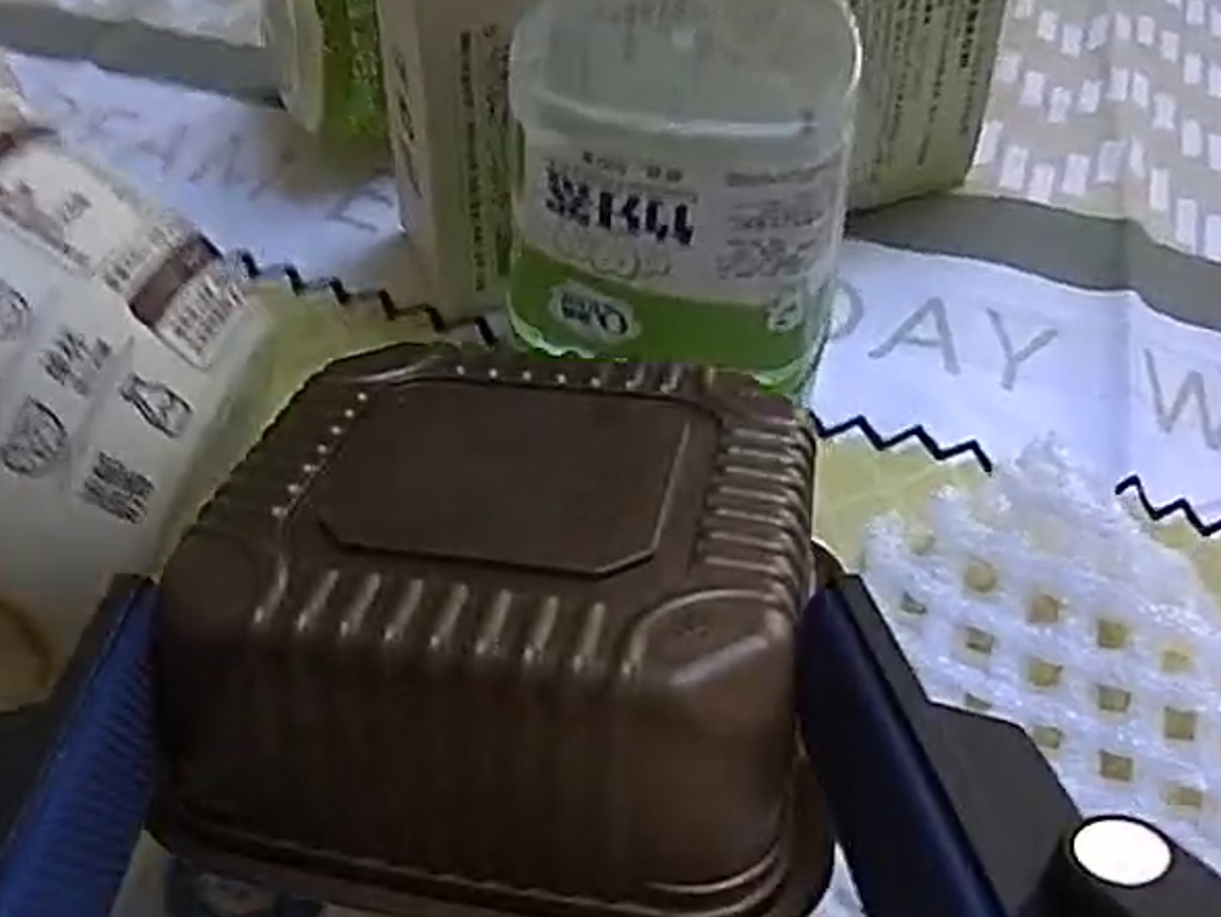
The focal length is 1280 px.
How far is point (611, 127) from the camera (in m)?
0.156
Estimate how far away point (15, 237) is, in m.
0.135
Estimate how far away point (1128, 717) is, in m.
0.139
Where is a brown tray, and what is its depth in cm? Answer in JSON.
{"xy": [487, 603], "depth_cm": 10.3}
